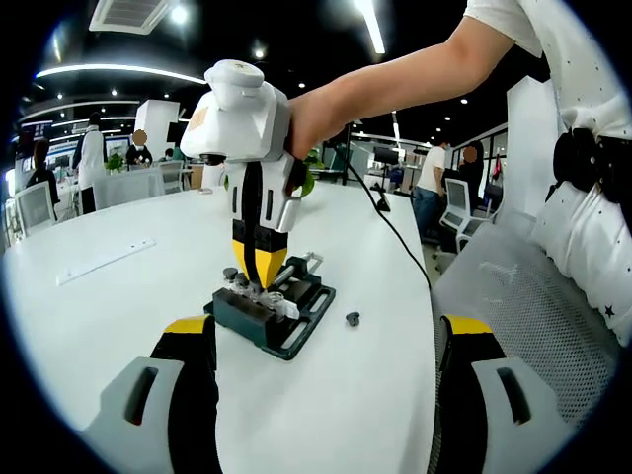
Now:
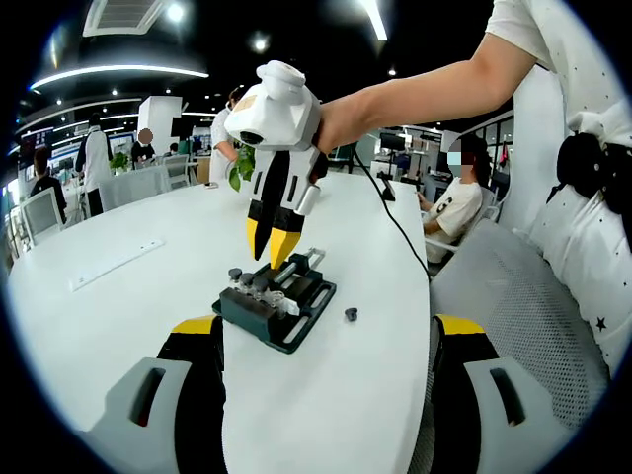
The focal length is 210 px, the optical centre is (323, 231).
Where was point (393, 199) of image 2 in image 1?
[388, 210]
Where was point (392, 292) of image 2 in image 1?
[392, 297]
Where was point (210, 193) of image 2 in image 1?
[204, 198]
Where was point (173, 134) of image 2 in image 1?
[169, 140]
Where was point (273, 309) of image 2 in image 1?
[270, 311]
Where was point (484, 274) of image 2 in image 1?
[486, 275]
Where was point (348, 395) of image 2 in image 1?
[354, 402]
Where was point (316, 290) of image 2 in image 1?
[315, 295]
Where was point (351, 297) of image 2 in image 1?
[351, 302]
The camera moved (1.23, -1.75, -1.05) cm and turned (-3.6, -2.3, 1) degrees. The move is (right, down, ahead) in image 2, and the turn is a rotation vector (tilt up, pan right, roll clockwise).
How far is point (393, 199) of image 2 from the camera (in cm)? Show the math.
Match in image 1: (388, 210)
Lens distortion: small
Without the rotation = (388, 210) rotated by (3.6, 2.3, -1) degrees = (397, 195)
Parallax in x = 397 - 393 = 4 px, too small to triangulate
Depth by eye ≈ 99.0 cm
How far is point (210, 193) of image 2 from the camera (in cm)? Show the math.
Match in image 1: (204, 198)
Lens distortion: too large to triangulate
Depth by eye ≈ 90.6 cm
